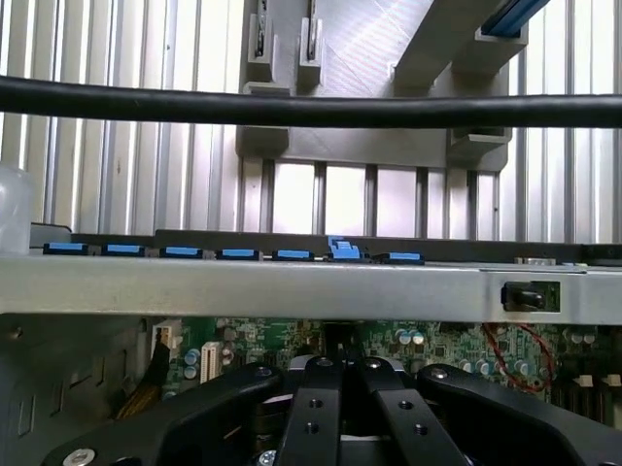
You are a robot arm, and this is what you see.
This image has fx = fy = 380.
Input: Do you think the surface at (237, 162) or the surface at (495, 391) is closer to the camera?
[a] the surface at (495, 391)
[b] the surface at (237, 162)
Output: a
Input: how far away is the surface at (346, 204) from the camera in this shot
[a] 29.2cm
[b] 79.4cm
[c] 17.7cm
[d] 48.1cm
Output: a
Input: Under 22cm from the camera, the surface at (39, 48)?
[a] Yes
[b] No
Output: b
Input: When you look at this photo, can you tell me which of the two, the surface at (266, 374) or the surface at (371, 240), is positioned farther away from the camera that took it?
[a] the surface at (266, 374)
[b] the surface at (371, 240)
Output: b
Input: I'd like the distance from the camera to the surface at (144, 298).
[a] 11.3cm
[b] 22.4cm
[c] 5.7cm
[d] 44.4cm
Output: a
